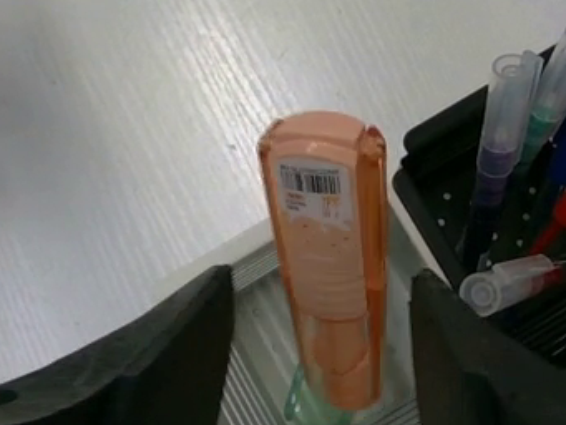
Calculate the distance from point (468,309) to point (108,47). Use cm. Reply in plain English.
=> About 24.7 cm, straight-line.
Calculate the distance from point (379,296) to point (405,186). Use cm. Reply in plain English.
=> About 5.3 cm, straight-line.
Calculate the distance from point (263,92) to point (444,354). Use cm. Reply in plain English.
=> About 22.2 cm, straight-line.
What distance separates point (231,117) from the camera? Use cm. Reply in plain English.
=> It's about 30.2 cm away.
